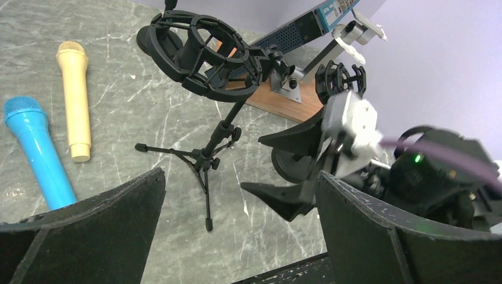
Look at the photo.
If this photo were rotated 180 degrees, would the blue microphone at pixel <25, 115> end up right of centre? yes
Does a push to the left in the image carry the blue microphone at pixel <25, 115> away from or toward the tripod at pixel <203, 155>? away from
